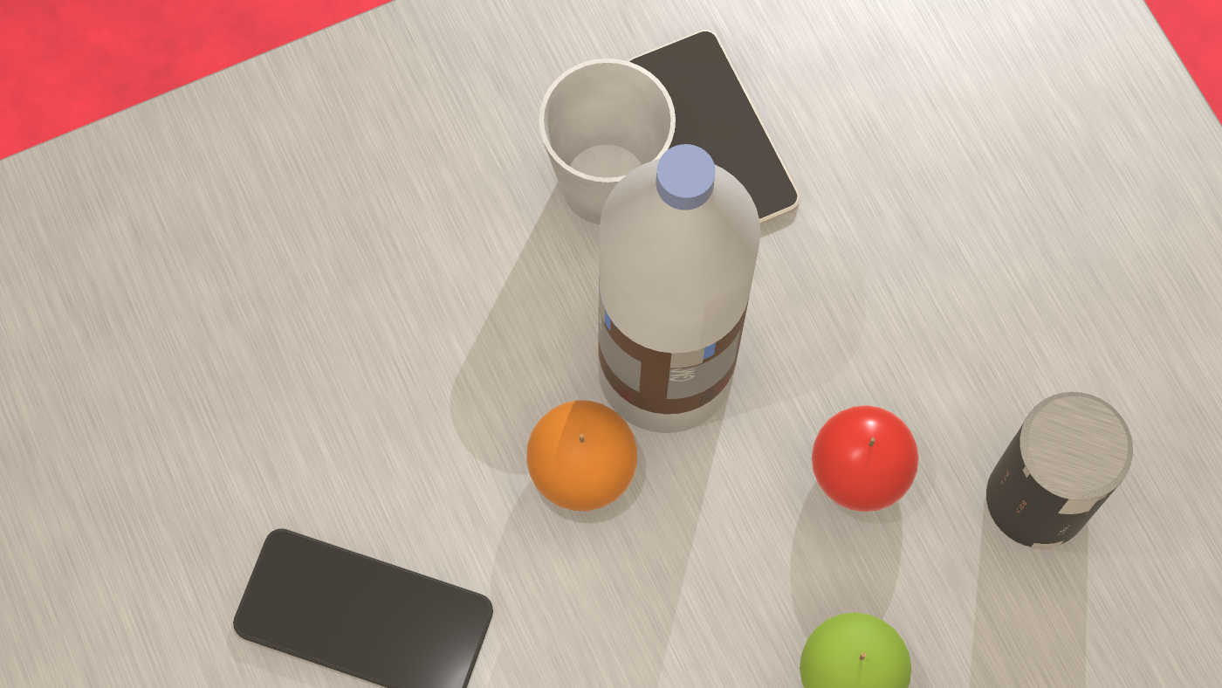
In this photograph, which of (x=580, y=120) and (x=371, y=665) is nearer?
(x=371, y=665)

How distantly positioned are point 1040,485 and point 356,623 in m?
0.42

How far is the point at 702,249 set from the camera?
3.700 feet

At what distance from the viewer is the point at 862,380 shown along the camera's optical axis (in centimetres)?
138.4

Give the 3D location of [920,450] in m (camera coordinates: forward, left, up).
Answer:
(1.368, -0.198, -0.068)

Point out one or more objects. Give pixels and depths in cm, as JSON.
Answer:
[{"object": "can", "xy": [1059, 469], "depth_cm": 123.8}, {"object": "bottle", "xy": [674, 289], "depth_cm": 114.4}]

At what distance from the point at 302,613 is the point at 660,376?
270mm

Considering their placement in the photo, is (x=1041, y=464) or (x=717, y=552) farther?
(x=717, y=552)

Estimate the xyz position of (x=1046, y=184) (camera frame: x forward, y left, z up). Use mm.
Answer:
(1432, -292, 107)

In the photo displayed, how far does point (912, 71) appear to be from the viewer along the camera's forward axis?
4.787 ft

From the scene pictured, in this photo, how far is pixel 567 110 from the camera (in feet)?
4.52

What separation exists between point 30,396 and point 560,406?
346mm

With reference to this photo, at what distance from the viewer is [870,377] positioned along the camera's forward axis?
1385 mm

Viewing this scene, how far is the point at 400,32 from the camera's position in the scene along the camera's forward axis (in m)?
1.47

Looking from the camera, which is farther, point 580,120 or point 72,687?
point 580,120

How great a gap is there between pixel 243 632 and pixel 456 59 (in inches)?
16.38

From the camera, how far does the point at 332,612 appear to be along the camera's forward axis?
132.1cm

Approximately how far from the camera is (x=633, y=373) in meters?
1.28
